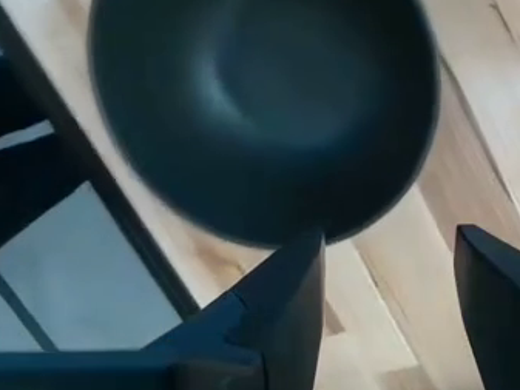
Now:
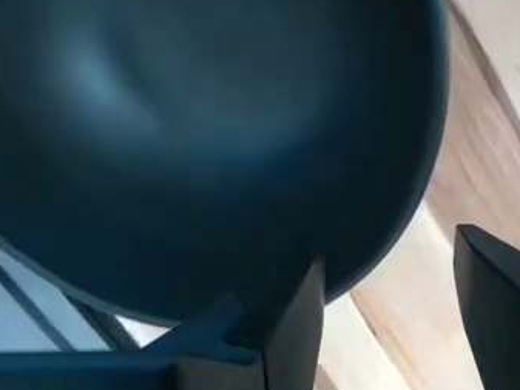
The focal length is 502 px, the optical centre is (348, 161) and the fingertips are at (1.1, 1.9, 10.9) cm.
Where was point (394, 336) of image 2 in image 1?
[388, 284]
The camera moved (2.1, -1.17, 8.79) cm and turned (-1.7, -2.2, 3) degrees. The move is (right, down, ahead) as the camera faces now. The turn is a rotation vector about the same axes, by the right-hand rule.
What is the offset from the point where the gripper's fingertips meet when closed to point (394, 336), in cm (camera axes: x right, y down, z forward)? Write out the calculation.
In image 1: (388, 284)
Lens distortion: small
Corrected for the turn = (388, 284) rotated by (1.7, 2.2, -3) degrees = (413, 266)
Shift in y = 266 - 336 = -70 px
Pixels from centre = 266 - 161 = 105 px
Depth = (focal length * move down - pixels from centre * move ahead) / shift = (502 * (-1.17) - 105 * 8.79) / (-70) = (-587.34 - 922.95) / (-70) = -1510.29 / (-70) = 21.6 cm
Right of the camera = (x - centre x) * depth / focal length = (394 - 348) * 21.6 / 502 = 2.0 cm
Down from the camera = (y - centre y) * depth / focal length = (336 - 161) * 21.6 / 502 = 7.5 cm
Offset = (right, down, depth) - fingertips = (2.0, 7.5, 21.6) - (1.1, 1.9, 10.9) = (0.9, 5.6, 10.7) cm
Is that point where the fingertips would close? no
